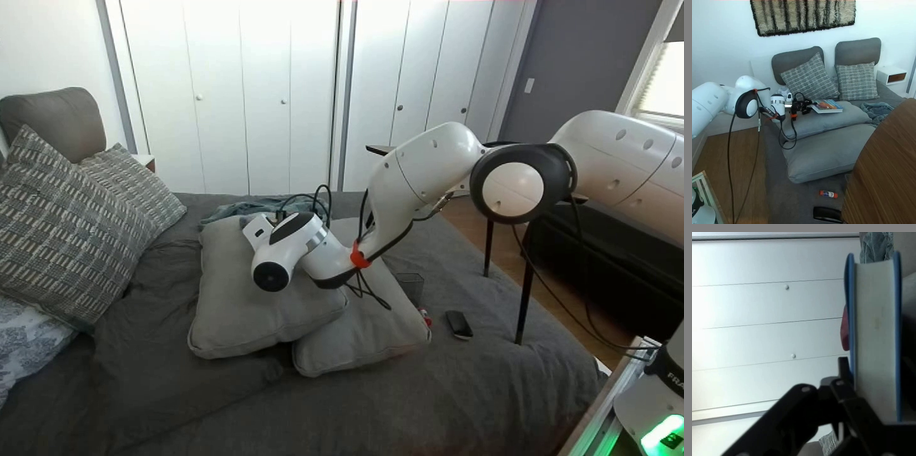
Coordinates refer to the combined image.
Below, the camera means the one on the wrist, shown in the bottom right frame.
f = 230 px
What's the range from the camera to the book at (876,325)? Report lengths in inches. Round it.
About 5 inches.

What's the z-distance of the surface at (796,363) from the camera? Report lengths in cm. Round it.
232 centimetres or so.

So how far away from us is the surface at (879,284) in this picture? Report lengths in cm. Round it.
13 centimetres or so.

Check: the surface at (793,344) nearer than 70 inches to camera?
No.

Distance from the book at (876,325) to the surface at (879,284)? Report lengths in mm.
Close to 25 millimetres.

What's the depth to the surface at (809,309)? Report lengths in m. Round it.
Looks like 2.28 metres.

